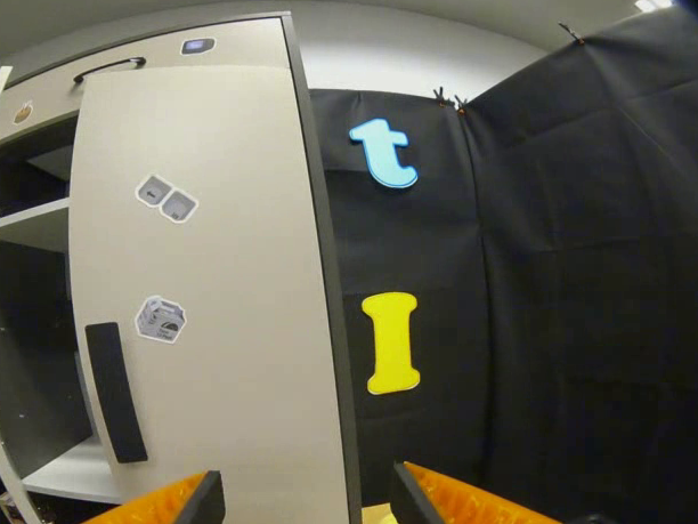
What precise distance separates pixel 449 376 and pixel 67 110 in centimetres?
118.4

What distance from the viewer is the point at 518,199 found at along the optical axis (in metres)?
1.018

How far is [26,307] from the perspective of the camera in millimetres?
430

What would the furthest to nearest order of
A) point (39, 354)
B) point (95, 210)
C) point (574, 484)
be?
point (574, 484), point (39, 354), point (95, 210)

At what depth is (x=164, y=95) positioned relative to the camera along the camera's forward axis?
1.134ft

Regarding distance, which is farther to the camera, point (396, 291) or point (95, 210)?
point (396, 291)

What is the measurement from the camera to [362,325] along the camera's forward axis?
1.004 m

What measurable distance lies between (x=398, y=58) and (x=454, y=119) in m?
0.480

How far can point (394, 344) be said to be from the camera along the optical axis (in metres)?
1.023

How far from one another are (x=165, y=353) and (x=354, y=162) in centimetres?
87.3

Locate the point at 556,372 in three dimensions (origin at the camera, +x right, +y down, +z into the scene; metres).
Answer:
(0.599, 0.324, 0.874)

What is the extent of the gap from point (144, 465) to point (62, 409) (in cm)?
37.3

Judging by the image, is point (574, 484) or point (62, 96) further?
point (574, 484)

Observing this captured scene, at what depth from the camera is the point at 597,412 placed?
72.0 centimetres

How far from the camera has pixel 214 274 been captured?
338 mm

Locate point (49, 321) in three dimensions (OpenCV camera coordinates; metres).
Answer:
(-0.550, 0.106, 0.502)

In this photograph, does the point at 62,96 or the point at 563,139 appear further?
the point at 563,139

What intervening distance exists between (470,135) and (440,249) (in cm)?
50.3

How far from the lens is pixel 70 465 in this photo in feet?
1.208

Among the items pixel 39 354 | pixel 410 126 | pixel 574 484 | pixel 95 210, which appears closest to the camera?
pixel 95 210

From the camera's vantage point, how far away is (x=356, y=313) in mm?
1003

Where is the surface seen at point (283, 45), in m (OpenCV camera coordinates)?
(-0.077, -0.357, 0.433)

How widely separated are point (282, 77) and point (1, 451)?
2.223 ft
